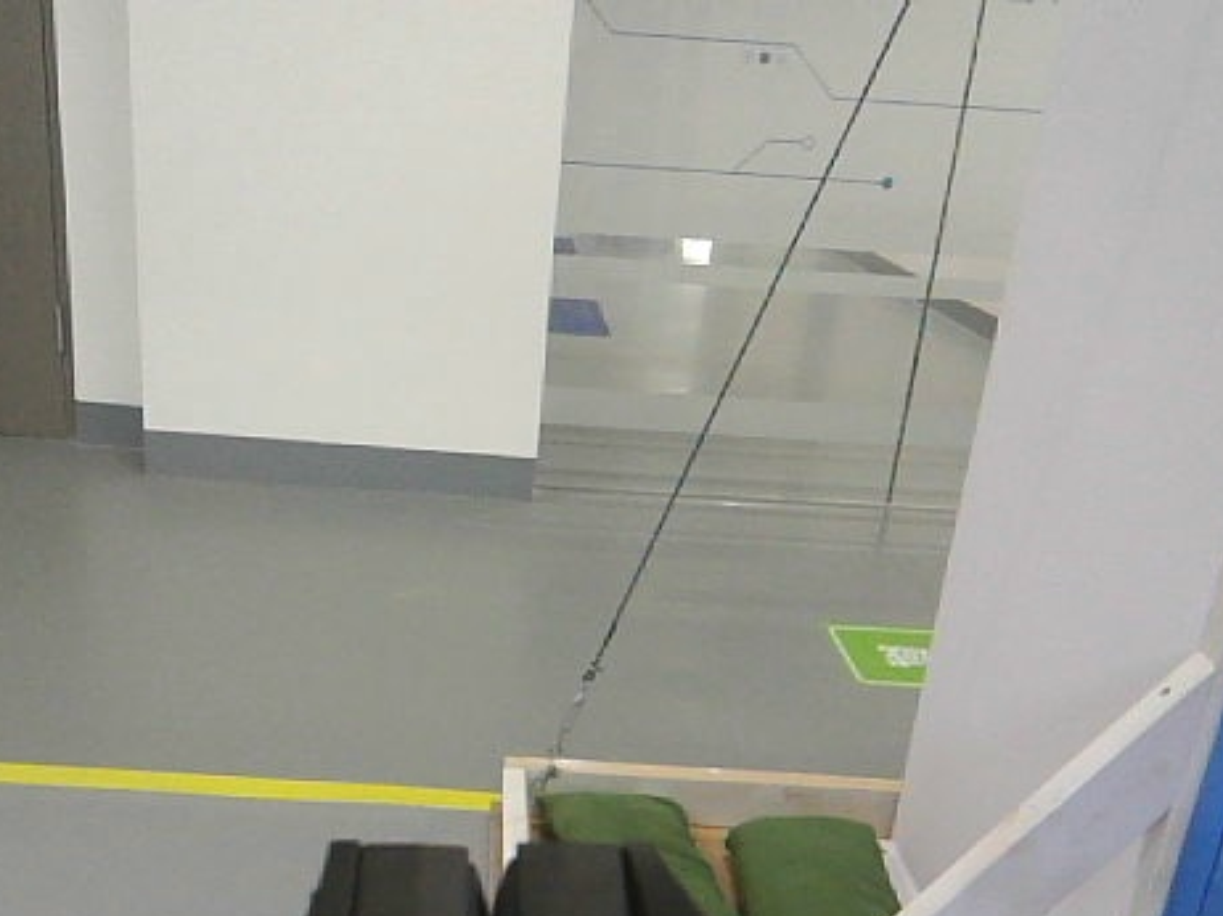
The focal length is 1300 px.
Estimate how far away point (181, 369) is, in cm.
313.0
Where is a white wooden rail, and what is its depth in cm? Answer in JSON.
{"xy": [1105, 800], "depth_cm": 108.2}
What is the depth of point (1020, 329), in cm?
145.2
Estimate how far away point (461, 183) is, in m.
2.957
